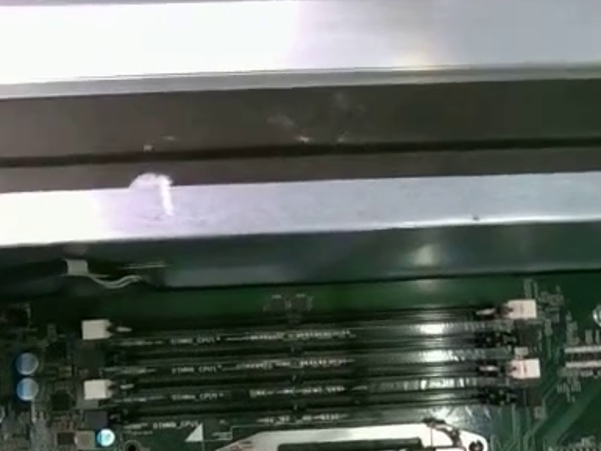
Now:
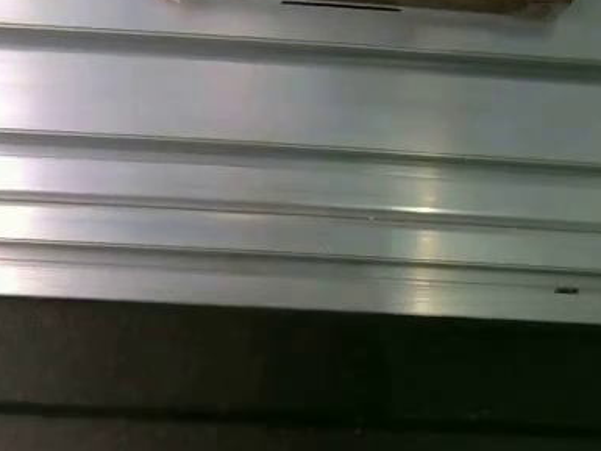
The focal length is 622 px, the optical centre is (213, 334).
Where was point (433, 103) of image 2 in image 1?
[462, 22]
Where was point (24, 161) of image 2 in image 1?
hidden
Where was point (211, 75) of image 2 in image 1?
[266, 14]
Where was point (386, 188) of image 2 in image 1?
hidden
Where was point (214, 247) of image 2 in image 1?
hidden
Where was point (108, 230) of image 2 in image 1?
hidden
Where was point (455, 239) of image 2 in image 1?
hidden
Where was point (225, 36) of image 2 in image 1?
out of view
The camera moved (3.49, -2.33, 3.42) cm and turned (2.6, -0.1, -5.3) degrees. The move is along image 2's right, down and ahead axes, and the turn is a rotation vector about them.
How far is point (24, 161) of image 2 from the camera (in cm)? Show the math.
Match in image 1: hidden, so can't triangulate
Depth by eye ≈ 22.6 cm
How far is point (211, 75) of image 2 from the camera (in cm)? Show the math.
Match in image 1: (266, 14)
Lens distortion: small
Without the rotation = (266, 14) rotated by (-2.6, 0.1, 5.3) degrees = (293, 55)
Shift in x = 293 - 211 = 82 px
Pixels from centre = 293 - 213 = 80 px
Depth = (focal length · move right - pixels from centre · move ahead) / shift = (622 · 3.49 - 80 · 3.42) / 82 = (2170.78 - 273.6) / 82 = 1897.18 / 82 = 23.1 cm
